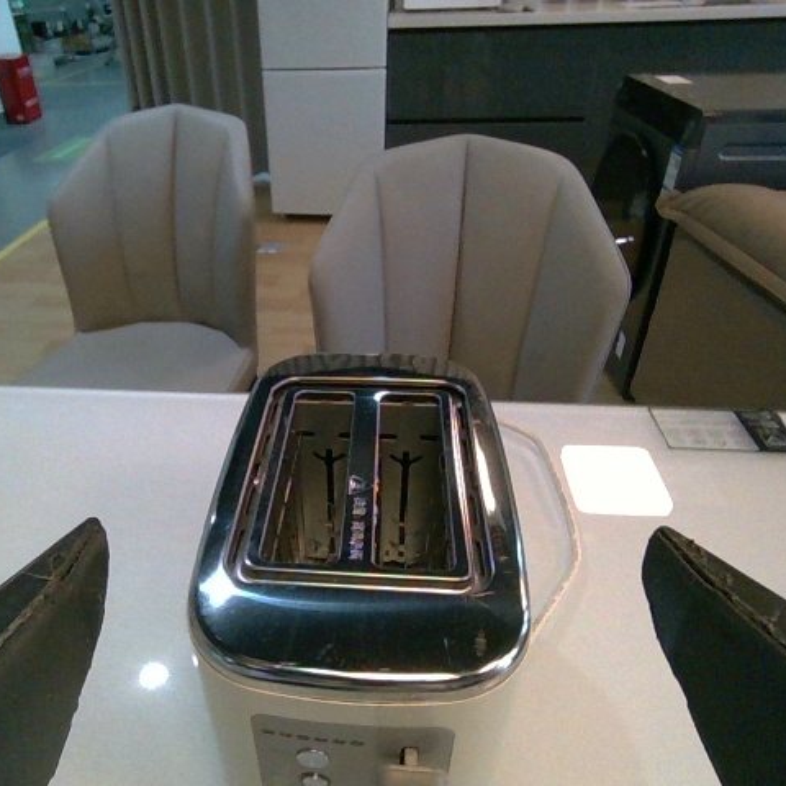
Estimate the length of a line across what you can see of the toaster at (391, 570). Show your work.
Real size ≈ 15.0 cm
Edge pixels: (194, 570), (524, 570)
Apparent size = 524 − 194 = 330 px
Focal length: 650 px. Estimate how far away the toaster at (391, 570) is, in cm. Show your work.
Depth = focal length × real size / apparent size = 650 × 15.0 / 330 = 29.5 cm
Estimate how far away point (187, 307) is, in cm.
152.6
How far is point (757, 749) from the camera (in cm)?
7.8
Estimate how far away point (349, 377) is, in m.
0.423
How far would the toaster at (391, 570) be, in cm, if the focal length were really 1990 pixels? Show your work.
Depth = focal length × real size / apparent size = 1990 × 15.0 / 330 = 90.5 cm
